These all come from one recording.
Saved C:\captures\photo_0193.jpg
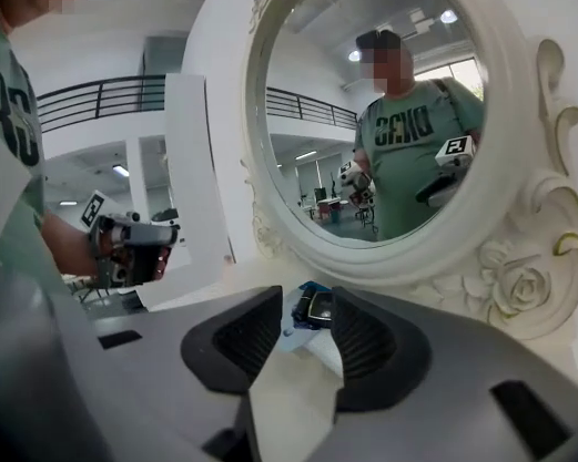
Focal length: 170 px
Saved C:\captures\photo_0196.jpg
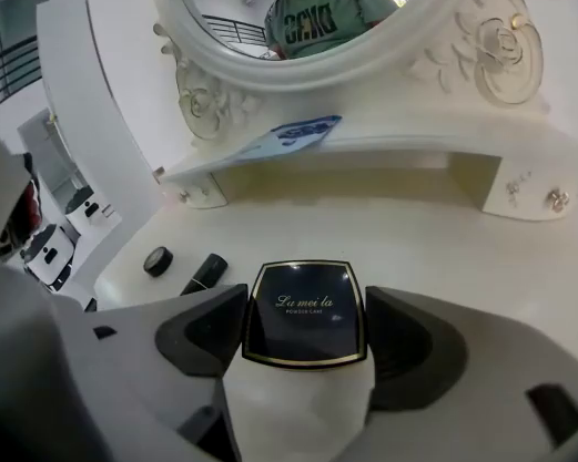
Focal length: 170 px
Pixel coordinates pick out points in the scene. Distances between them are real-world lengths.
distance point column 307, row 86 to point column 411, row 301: 266mm
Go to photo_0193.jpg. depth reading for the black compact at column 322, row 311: 254mm
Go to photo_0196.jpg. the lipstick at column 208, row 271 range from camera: 184mm
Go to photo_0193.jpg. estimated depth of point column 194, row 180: 872mm
